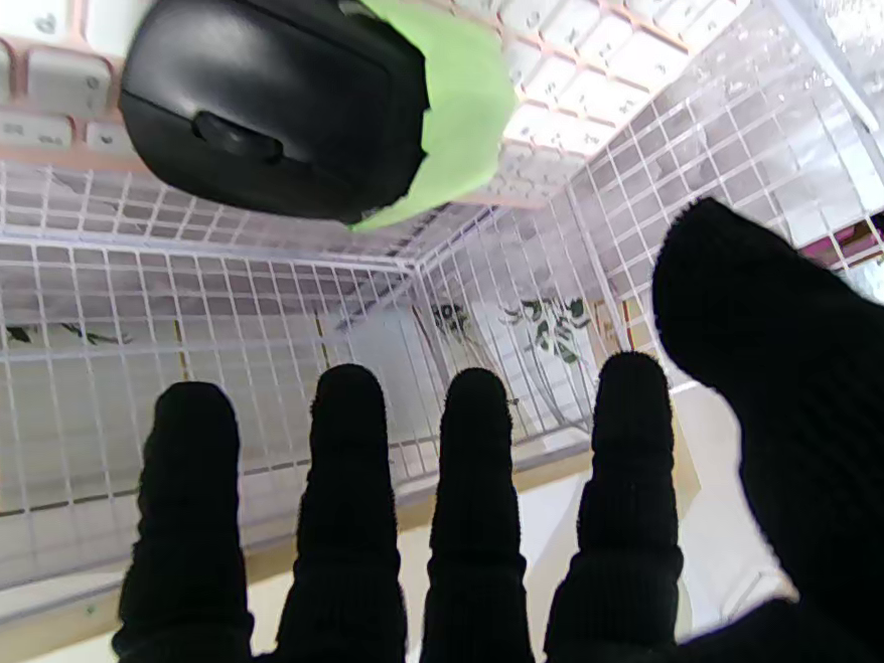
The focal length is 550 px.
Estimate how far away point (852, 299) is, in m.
0.061
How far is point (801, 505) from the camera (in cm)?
5.6
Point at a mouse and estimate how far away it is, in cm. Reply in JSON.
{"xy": [276, 103], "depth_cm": 12.2}
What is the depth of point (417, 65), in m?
0.129
